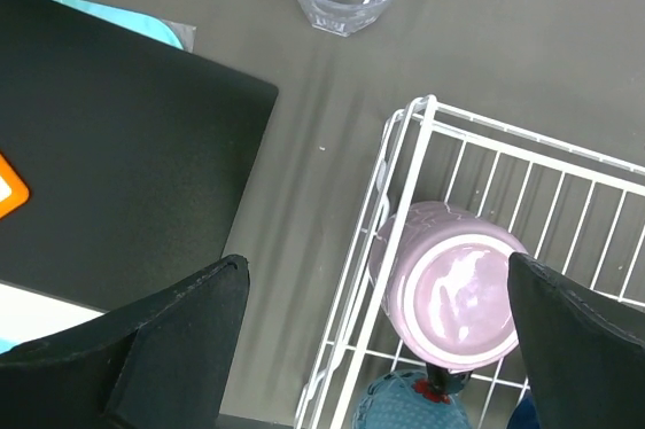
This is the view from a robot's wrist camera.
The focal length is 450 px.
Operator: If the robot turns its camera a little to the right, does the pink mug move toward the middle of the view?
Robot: Yes.
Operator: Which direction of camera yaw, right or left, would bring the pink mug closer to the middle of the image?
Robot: Right.
